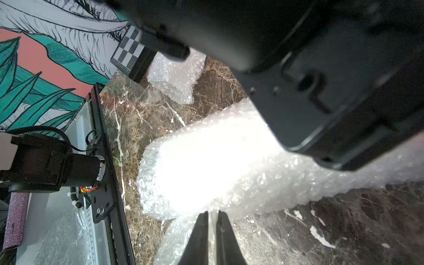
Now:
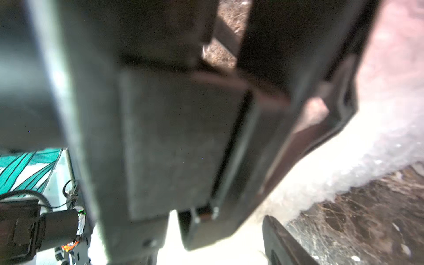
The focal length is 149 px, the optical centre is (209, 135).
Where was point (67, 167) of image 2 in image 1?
[89, 118]
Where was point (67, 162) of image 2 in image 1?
[90, 113]
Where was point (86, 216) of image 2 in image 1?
[107, 165]
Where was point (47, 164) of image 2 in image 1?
[68, 112]
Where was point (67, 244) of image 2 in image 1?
[85, 187]
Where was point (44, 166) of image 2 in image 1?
[65, 113]
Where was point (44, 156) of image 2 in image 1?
[67, 103]
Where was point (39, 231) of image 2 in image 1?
[66, 167]
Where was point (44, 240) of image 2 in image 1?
[69, 176]
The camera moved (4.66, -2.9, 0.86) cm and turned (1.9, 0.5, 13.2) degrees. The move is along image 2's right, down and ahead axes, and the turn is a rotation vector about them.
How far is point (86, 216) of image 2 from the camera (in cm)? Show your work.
Match in image 1: (107, 165)
Lens distortion: small, but non-square pixels can throw off triangulation
Depth ≈ 29.8 cm
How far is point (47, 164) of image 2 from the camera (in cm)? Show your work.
Match in image 1: (68, 112)
Lens distortion: small
Without the rotation = (68, 112) rotated by (-1.9, -0.5, -13.2) degrees = (65, 150)
Parallax in x = 65 − 47 = 18 px
Pixels from centre = 65 − 209 = -144 px
Depth = (focal length × move right − pixels from centre × move ahead) ÷ parallax = (149 × 4.66 − (-144) × 0.86) ÷ 18 = (694.34 − (-123.84)) ÷ 18 = 818.18 ÷ 18 = 45.5 cm
